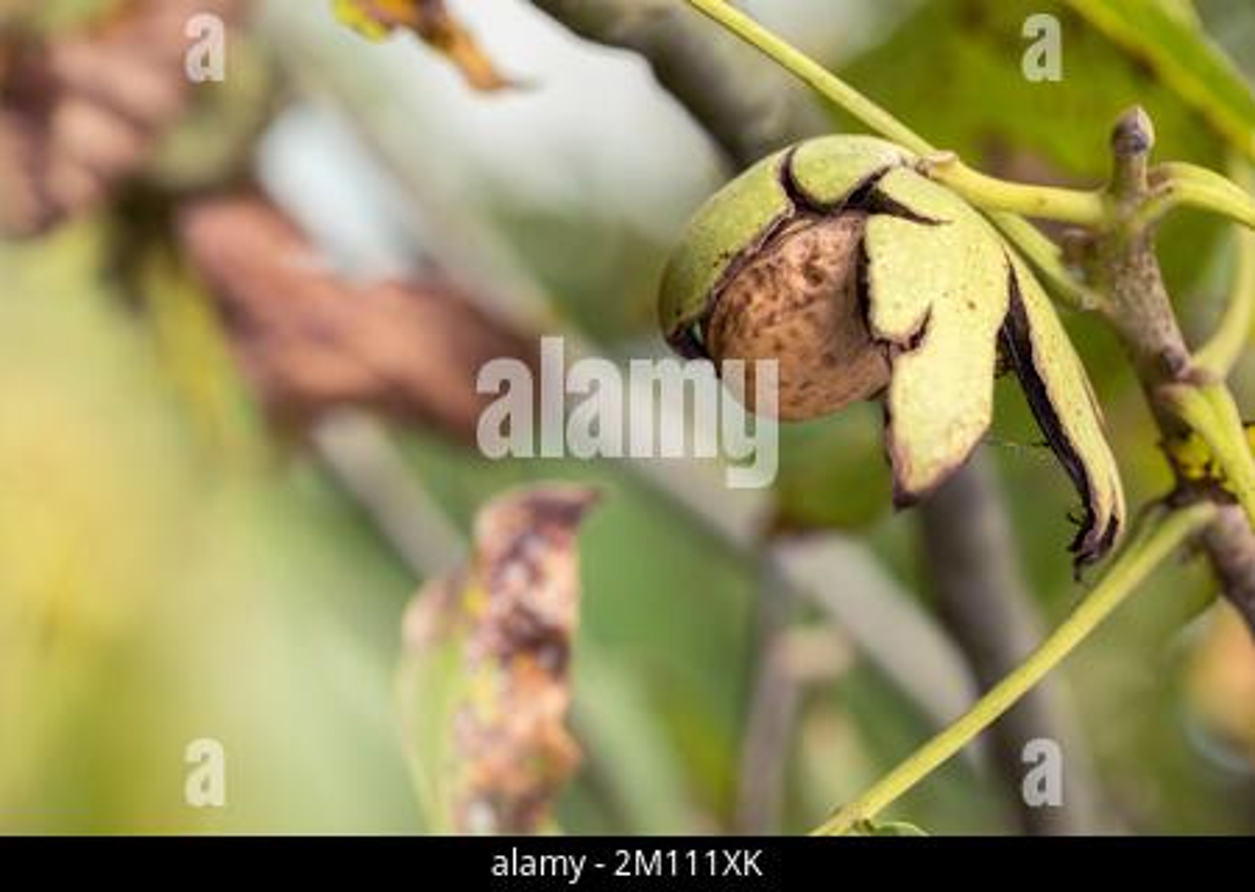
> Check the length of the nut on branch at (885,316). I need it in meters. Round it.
From one end to the other, the nut on branch at (885,316) is roughly 0.08 meters.
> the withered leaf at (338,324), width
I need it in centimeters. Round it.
The true width of the withered leaf at (338,324) is 4 centimeters.
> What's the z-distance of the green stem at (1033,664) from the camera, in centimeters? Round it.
From where the picture was taken, the green stem at (1033,664) is about 63 centimeters away.
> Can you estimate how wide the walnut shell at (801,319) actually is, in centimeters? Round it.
The real width of the walnut shell at (801,319) is roughly 3 centimeters.
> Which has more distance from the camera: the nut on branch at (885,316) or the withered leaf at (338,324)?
Out of the withered leaf at (338,324) and the nut on branch at (885,316), the one further from the camera is the withered leaf.
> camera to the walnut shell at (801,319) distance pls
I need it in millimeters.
The camera is separated from the walnut shell at (801,319) by 595 millimeters.
